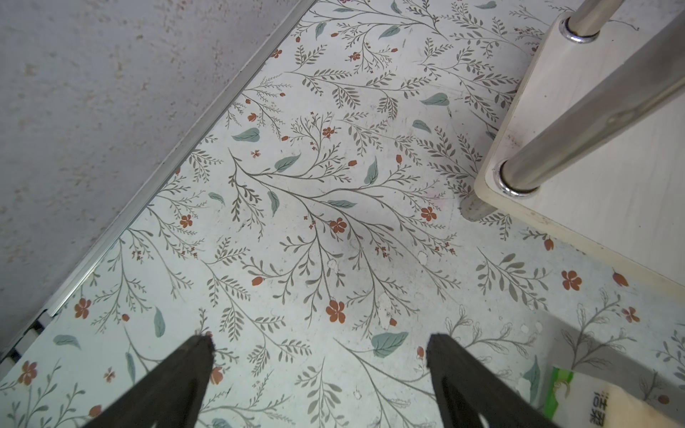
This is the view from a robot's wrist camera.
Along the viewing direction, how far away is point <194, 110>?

Around 34.1 centimeters

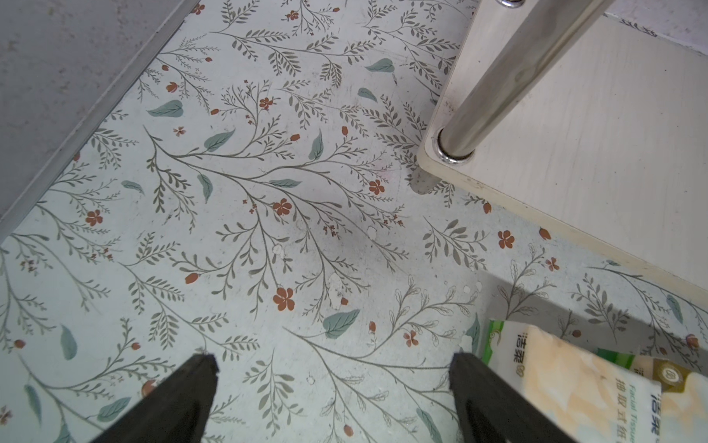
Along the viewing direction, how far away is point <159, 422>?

Around 6.1 centimeters

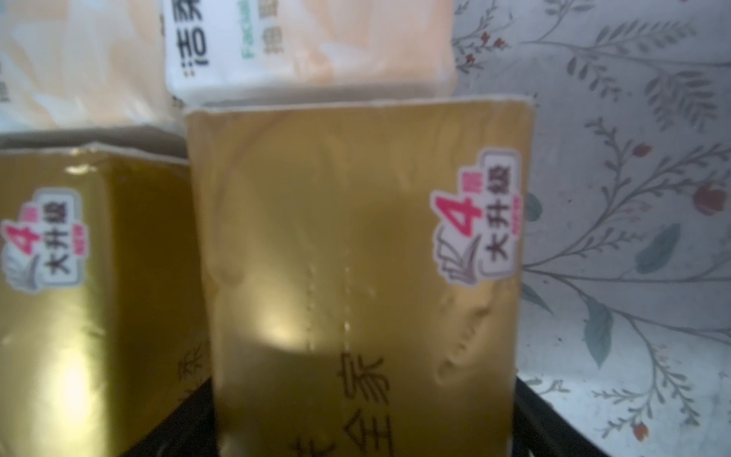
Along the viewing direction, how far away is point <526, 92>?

Around 11.4 centimeters

